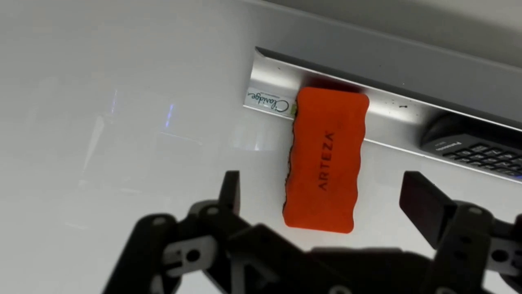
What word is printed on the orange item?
ARTEZA

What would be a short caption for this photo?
Gripper reaching for an eraser

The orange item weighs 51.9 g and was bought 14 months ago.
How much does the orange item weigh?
The orange item weighs 51.9 g.

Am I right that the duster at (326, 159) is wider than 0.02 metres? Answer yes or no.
yes

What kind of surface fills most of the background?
A shiny whiteboard

